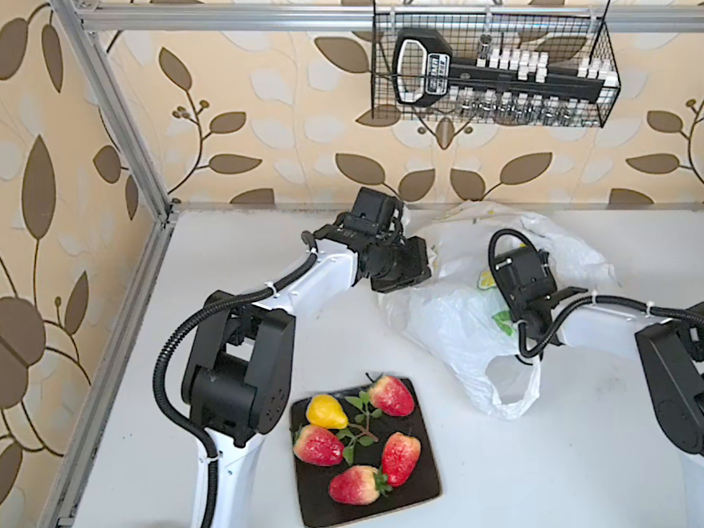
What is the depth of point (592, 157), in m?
1.171
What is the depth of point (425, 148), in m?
1.149
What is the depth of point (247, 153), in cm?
116.9
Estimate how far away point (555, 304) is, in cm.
75.3
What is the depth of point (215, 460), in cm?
60.0
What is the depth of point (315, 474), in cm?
86.6
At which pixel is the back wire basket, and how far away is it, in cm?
(429, 68), 85.6 cm
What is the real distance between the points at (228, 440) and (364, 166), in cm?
71.2
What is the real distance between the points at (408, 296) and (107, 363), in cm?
57.3
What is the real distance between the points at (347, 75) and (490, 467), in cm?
68.8
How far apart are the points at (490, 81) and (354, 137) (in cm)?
35.3
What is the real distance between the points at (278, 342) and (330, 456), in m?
0.356
